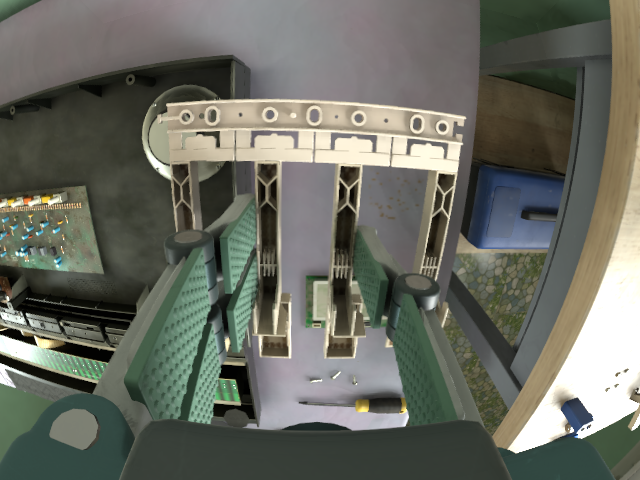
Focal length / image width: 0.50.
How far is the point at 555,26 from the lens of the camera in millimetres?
348

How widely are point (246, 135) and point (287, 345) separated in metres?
0.142

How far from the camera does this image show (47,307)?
325 millimetres

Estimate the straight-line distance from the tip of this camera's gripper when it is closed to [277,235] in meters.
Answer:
0.022

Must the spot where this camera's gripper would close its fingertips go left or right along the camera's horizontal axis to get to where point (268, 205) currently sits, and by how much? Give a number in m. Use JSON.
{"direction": "left", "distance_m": 0.022}

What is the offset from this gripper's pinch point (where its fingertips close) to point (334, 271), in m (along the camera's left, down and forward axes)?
(-0.017, 0.009, 0.030)

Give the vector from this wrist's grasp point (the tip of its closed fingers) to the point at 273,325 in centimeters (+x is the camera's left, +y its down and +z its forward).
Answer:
(1.8, 3.7, 0.0)

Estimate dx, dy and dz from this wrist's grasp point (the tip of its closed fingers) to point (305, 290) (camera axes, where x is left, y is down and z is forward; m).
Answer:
(0.009, 0.048, 0.197)

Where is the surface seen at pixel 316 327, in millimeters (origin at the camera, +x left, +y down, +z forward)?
(4, 109, 390)

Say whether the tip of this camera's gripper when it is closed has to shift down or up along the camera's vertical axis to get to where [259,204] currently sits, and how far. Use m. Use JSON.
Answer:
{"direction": "up", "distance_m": 0.031}

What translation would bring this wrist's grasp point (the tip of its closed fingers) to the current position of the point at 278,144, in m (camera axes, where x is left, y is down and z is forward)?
(0.014, -0.061, -0.013)

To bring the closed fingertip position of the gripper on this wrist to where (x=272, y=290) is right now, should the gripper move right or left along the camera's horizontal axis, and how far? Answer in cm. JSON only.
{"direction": "left", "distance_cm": 2.3}

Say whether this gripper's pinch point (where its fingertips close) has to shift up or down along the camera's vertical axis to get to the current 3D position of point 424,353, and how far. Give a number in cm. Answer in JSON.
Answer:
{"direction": "down", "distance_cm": 2.3}

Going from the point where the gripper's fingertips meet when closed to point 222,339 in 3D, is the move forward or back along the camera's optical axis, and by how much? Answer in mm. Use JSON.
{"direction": "back", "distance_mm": 41}

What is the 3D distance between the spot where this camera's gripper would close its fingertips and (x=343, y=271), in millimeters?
36

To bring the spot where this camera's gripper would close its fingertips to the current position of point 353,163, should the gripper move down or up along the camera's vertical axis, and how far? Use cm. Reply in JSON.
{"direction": "up", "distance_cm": 5.2}

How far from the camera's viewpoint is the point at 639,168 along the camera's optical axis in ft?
0.557

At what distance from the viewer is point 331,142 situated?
30.8 centimetres
